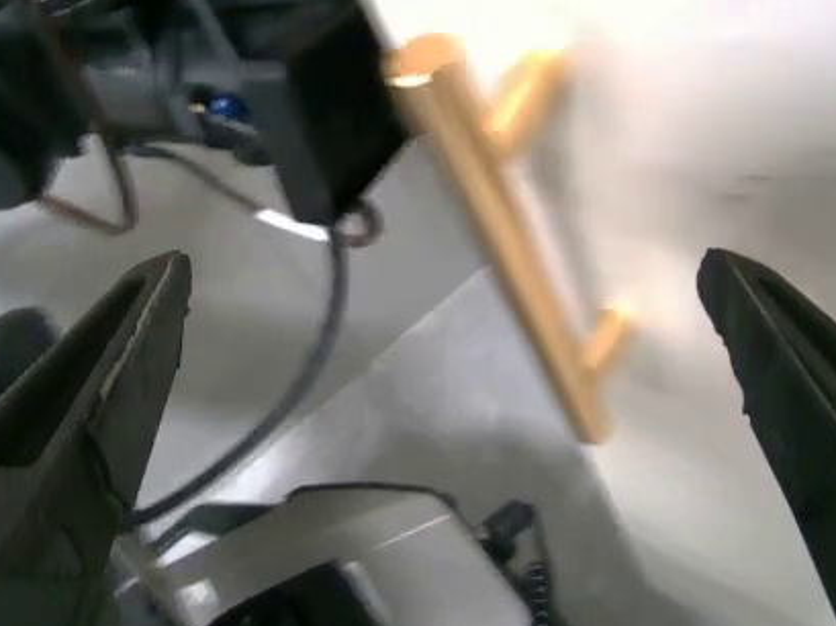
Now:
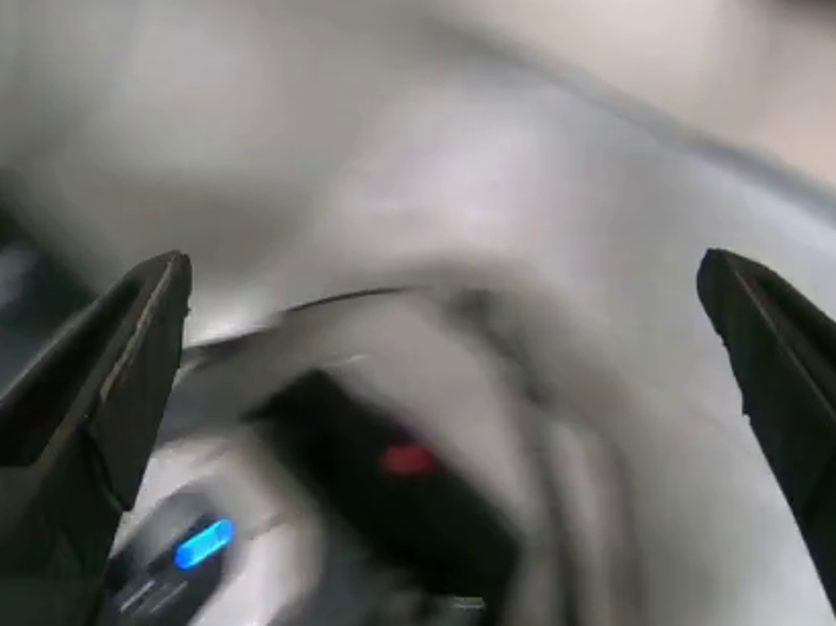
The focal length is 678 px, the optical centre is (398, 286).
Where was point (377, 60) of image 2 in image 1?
[392, 264]
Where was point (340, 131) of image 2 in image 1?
[350, 330]
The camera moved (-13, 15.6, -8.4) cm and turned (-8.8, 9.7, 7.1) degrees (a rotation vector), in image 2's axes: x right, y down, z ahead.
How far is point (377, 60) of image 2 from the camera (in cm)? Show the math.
Match in image 1: (392, 264)
Lens distortion: small
With the camera's turn undone = (392, 264) rotated by (8.8, -9.7, -7.1) degrees = (265, 165)
Parallax in x = 265 - 377 = -112 px
Pixels from centre = 265 - 398 = -133 px
Depth = (focal length * move right - pixels from centre * move ahead) / parallax = (678 * (-13) - (-133) * (-8.4)) / (-112) = (-8814 - 1117.2) / (-112) = -9931.2 / (-112) = 88.7 cm
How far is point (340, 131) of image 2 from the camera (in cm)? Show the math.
Match in image 1: (350, 330)
Lens distortion: small
With the camera's turn undone = (350, 330) rotated by (8.8, -9.7, -7.1) degrees = (232, 238)
Parallax in x = 232 - 340 = -108 px
Pixels from centre = 232 - 398 = -166 px
Depth = (focal length * move right - pixels from centre * move ahead) / parallax = (678 * (-13) - (-166) * (-8.4)) / (-108) = (-8814 - 1394.4) / (-108) = -10208.4 / (-108) = 94.5 cm
